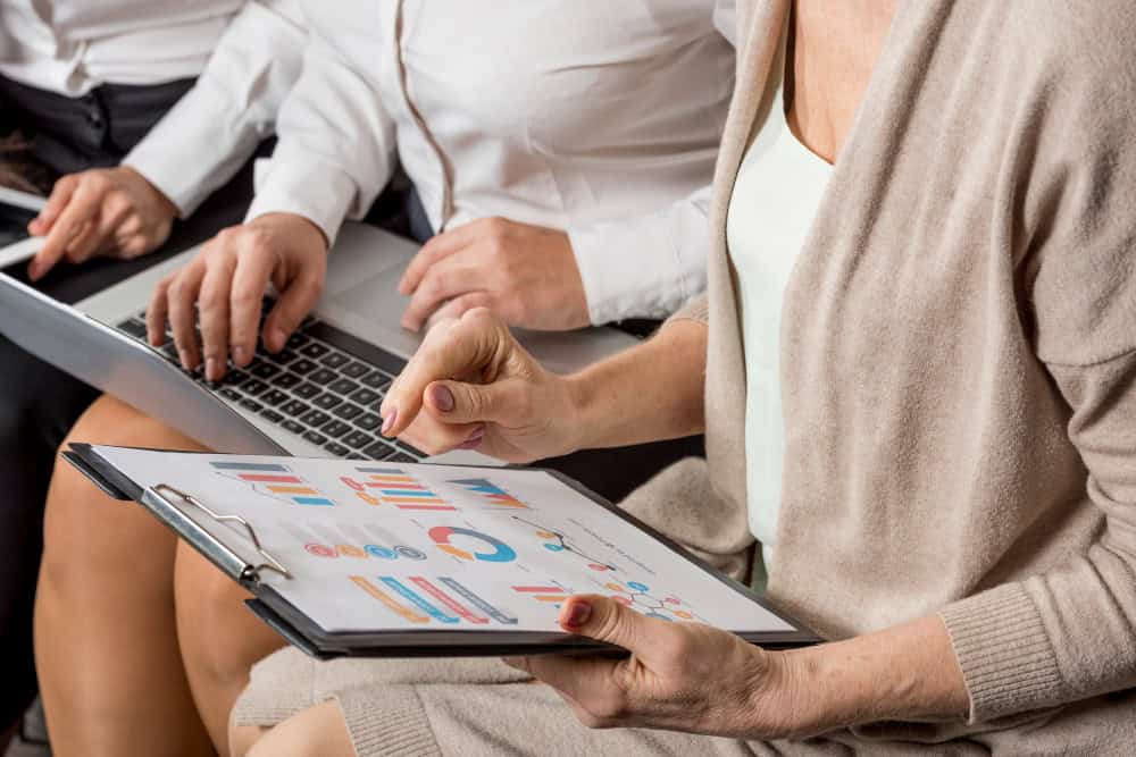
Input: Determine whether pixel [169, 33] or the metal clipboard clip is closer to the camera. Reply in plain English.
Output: The metal clipboard clip is the nearer one.
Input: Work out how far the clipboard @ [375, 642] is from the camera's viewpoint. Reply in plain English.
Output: It's 0.94 m away.
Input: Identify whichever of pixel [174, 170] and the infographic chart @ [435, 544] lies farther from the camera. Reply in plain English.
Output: Pixel [174, 170] is further away.
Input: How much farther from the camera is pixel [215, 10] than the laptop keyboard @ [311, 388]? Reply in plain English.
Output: Pixel [215, 10] is farther by 0.46 m.
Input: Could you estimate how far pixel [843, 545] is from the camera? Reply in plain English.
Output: Estimated at 1.20 m.
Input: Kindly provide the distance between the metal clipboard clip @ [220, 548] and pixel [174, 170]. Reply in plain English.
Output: approx 0.86 m
